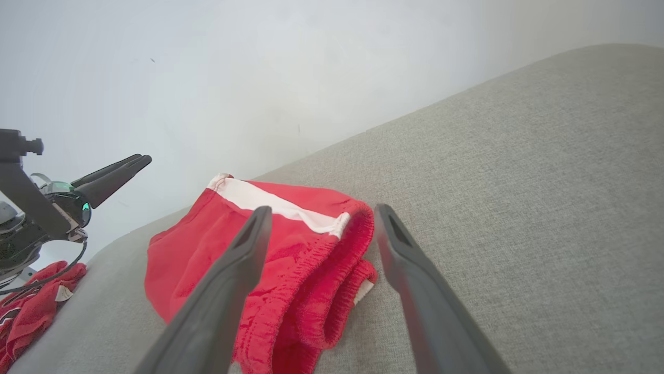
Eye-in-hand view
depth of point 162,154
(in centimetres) 64.6 centimeters
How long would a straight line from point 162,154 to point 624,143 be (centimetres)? 78.8 centimeters
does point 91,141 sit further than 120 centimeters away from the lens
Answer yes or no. No
